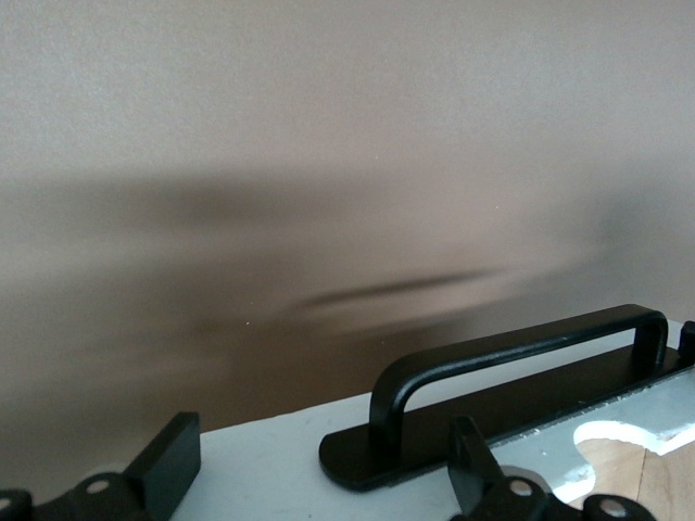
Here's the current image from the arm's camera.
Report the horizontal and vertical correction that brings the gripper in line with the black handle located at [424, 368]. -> 37 millimetres right, 25 millimetres up
